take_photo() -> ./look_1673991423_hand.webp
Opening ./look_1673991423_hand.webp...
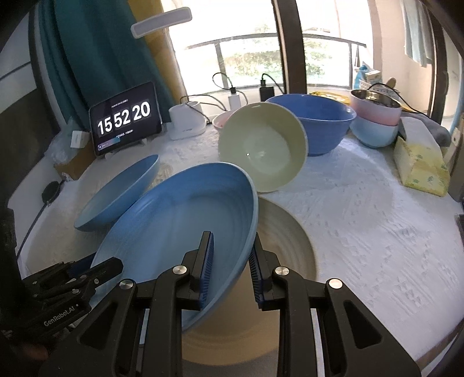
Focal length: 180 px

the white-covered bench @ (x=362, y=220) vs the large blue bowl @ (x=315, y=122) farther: The large blue bowl
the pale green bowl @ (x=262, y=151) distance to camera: 273 millimeters
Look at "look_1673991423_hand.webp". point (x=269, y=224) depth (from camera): 195 millimeters
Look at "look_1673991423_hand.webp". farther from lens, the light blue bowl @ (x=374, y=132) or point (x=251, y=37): Point (x=251, y=37)
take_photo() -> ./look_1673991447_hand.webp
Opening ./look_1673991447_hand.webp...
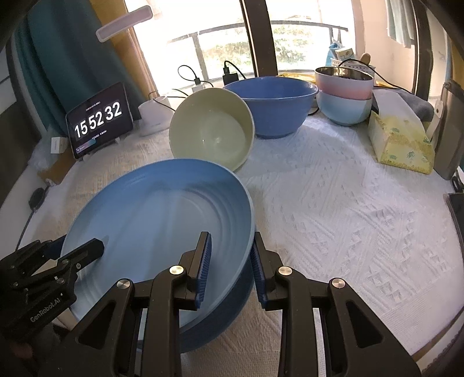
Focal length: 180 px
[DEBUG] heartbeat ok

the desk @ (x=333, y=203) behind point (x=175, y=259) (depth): 39 millimeters
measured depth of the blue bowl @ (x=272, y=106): 211 millimeters
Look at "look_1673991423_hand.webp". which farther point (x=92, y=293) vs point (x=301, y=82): Point (x=301, y=82)
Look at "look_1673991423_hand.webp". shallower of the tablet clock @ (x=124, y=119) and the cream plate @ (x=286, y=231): The cream plate
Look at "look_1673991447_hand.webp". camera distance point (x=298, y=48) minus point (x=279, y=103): 1193 millimeters
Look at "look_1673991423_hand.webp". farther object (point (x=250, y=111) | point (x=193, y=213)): Point (x=250, y=111)
